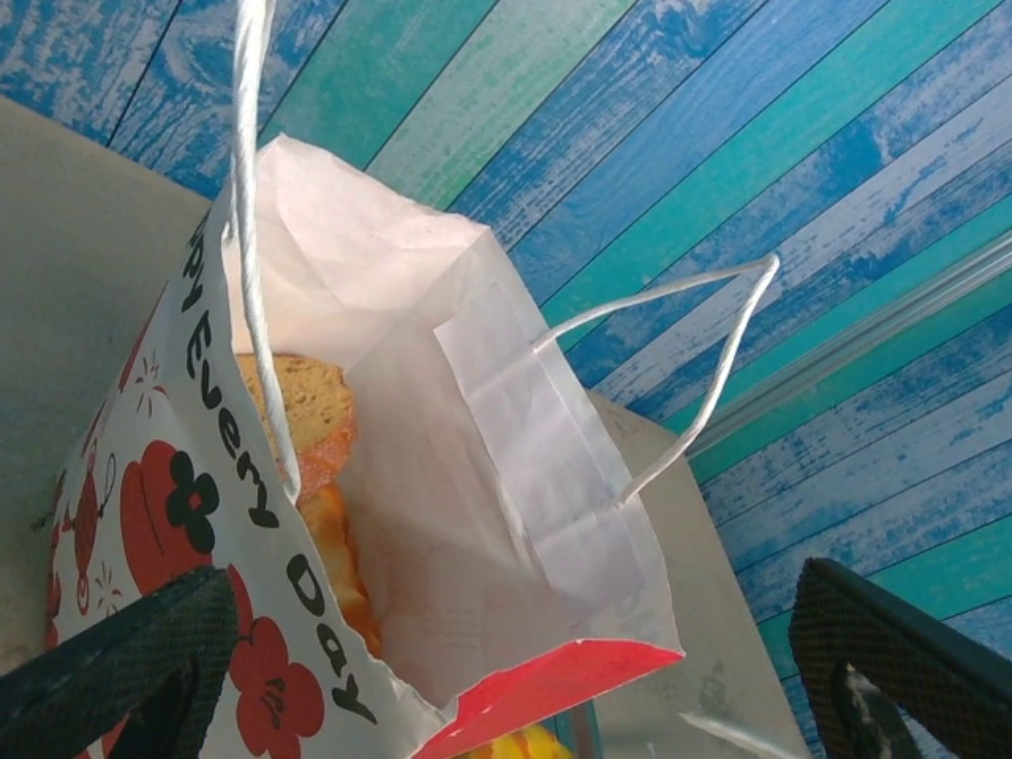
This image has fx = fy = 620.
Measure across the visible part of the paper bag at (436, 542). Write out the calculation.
Real span ~ 21.0 cm
Endpoints: (124, 367), (659, 668)
Span in the image = sqrt((659 - 124)**2 + (668 - 367)**2) = 614 px
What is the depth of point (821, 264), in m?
0.837
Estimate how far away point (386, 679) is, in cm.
12.7
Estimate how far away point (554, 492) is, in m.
0.266
